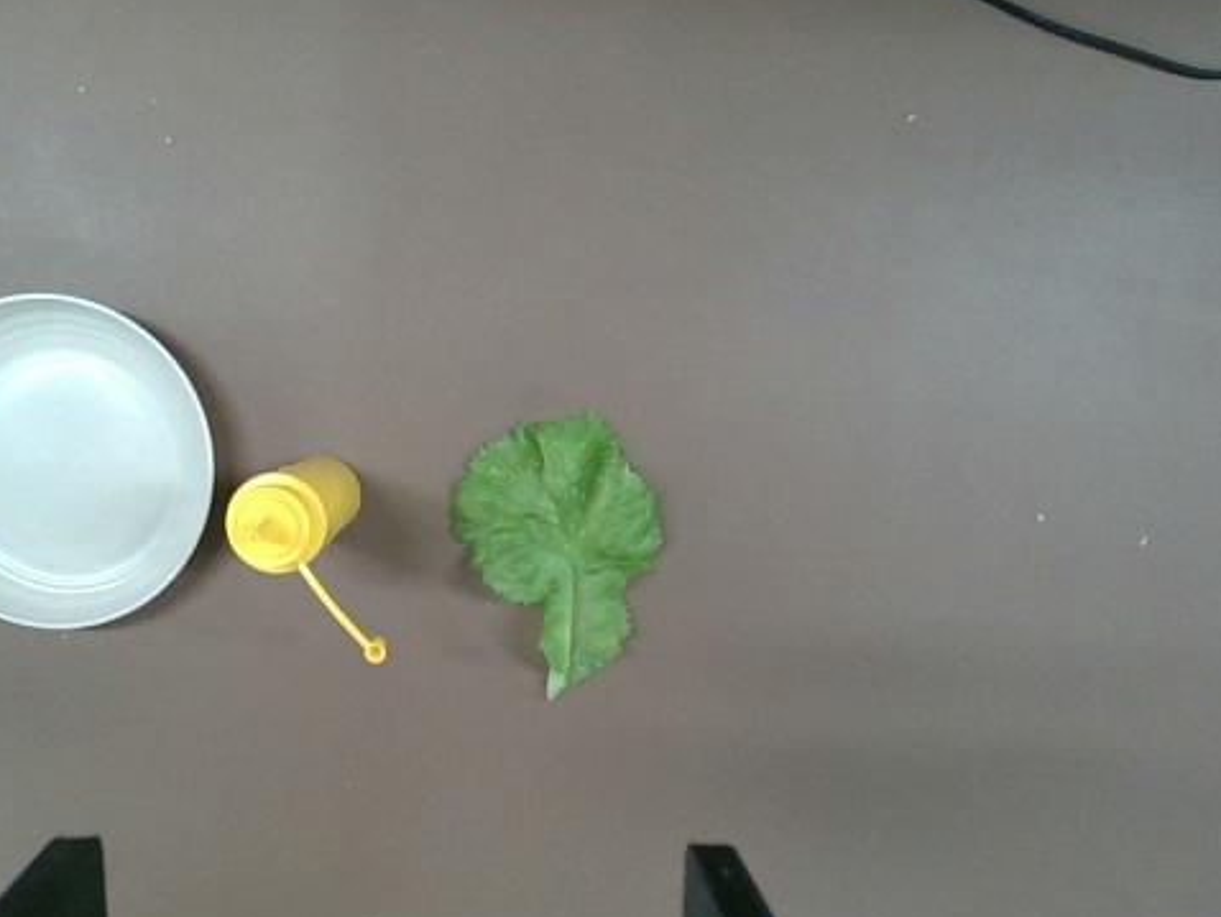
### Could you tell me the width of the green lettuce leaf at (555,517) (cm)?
11.2 centimetres.

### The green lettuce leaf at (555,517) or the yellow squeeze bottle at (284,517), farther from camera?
The green lettuce leaf.

